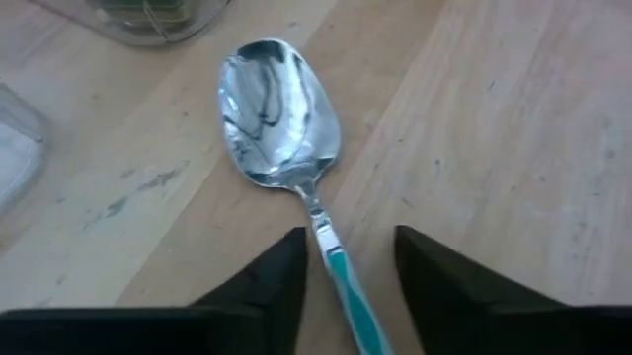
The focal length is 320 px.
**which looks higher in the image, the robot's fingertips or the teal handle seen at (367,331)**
The robot's fingertips.

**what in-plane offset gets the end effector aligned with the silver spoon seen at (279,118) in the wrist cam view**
Left: 24 millimetres, up: 37 millimetres.

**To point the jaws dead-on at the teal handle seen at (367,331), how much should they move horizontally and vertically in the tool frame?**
Right: 5 millimetres, down: 21 millimetres.

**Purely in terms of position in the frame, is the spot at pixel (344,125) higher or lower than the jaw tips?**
Higher.

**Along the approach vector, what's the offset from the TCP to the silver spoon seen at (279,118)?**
Around 19 millimetres.

